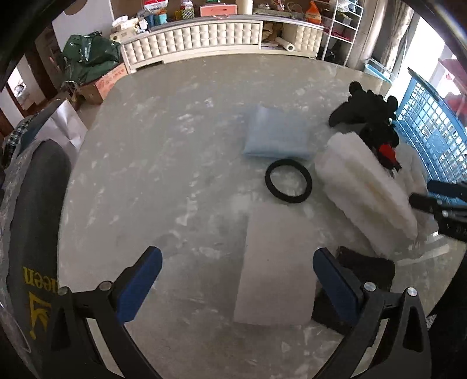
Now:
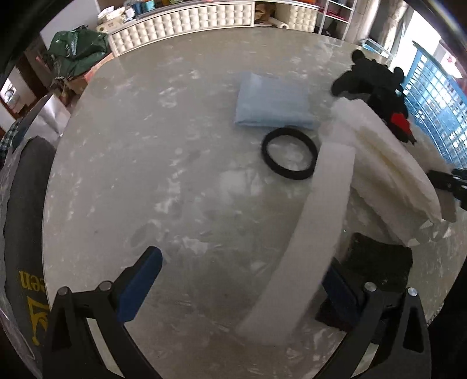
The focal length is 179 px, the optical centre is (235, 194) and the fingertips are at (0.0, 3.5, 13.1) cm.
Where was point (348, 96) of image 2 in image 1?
[343, 128]
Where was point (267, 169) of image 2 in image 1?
[269, 193]
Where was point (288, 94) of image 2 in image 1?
[290, 128]
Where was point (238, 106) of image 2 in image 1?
[247, 139]
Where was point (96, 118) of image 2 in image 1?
[117, 134]
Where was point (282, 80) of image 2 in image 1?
[286, 113]
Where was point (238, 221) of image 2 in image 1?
[245, 234]
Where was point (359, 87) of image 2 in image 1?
[353, 120]
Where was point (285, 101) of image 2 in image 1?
[287, 135]
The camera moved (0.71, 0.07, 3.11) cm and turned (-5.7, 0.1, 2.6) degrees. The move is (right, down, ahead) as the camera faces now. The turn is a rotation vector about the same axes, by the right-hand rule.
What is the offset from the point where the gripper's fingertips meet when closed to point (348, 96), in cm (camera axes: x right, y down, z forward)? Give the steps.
In image 1: (343, 128)
Lens distortion: too large to triangulate
Depth: about 16.8 cm
Right of the camera: about 14.4 cm
Down from the camera: about -12.6 cm
Offset = (right, down, depth) - fingertips = (14.4, -12.6, 16.8) - (0.0, 3.5, 13.1) = (14.4, -16.1, 3.7) cm
Between the fingers? no
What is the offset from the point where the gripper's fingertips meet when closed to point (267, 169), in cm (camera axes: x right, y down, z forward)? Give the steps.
In image 1: (269, 193)
Lens distortion: small
Without the rotation = (269, 193) rotated by (5.7, -0.1, -2.6) degrees = (268, 174)
Disparity in y = 174 - 169 = 5 px, too small to triangulate
Depth: about 13.6 cm
Right of the camera = (x - centre x) * depth / focal length = (267 - 235) * 13.6 / 179 = 2.4 cm
Down from the camera = (y - centre y) * depth / focal length = (169 - 194) * 13.6 / 179 = -1.9 cm
Offset = (right, down, depth) - fingertips = (2.4, -1.9, 13.6) - (0.0, 3.5, 13.1) = (2.4, -5.4, 0.5) cm
Between the fingers? no
